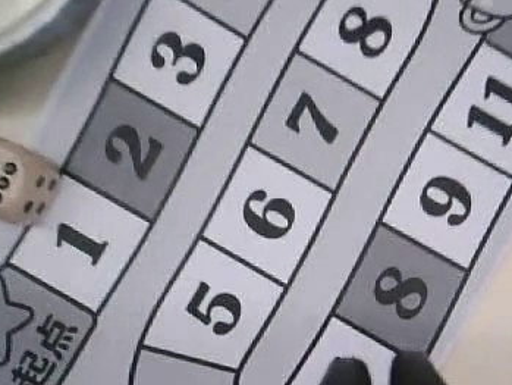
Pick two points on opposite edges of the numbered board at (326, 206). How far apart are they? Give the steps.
Real size ≈ 20.8 cm
Endpoints: (72, 60), (479, 294)
Size in the image = √((479 − 72)² + (294 − 60)²) = 469 px
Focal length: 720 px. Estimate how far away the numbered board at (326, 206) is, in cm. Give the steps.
Depth = focal length × real size ÷ size in the image = 720 × 20.8 ÷ 469 = 31.9 cm
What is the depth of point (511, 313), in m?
0.32
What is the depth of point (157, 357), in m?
0.32
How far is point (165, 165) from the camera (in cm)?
32.3
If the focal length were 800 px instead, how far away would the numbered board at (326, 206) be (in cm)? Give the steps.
Depth = focal length × real size ÷ size in the image = 800 × 20.8 ÷ 469 = 35.5 cm
